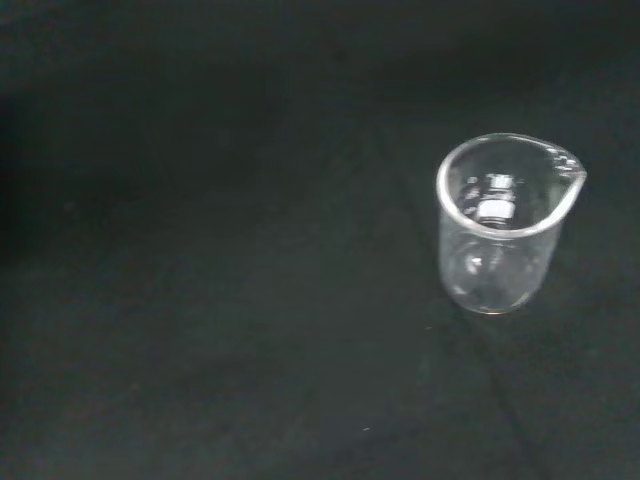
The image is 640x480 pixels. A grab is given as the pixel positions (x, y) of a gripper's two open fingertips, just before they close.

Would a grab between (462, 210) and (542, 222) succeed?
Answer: No

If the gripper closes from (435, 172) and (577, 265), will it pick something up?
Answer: Yes

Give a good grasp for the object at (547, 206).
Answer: [[415, 202], [596, 232]]

